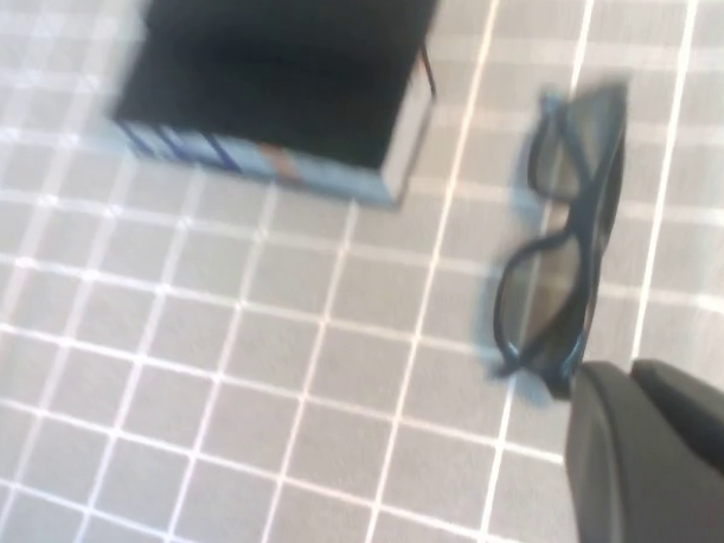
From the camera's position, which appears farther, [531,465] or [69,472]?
[69,472]

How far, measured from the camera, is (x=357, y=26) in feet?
1.197

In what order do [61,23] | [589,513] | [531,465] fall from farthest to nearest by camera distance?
[61,23]
[531,465]
[589,513]

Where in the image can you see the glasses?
(564, 249)

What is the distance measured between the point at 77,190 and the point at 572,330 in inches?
11.69

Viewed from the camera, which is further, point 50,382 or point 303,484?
point 50,382

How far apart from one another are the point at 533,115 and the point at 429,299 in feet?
0.360

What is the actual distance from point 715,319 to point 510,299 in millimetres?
87

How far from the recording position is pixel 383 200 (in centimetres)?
36.5

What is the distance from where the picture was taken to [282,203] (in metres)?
0.391

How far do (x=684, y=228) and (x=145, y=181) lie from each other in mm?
290

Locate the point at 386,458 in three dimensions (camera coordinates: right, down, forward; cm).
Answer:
(1.2, 8.7, 33.1)

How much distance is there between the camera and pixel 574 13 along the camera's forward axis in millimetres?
381

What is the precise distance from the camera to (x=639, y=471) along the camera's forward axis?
2.52 inches

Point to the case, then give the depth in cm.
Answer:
(263, 164), 37.7 cm

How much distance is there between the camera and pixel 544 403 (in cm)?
32.3

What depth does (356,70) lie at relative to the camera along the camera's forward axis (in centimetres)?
35.8

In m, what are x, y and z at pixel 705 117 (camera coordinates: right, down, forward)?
(0.163, -0.073, 0.347)

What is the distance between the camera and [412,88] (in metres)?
0.357
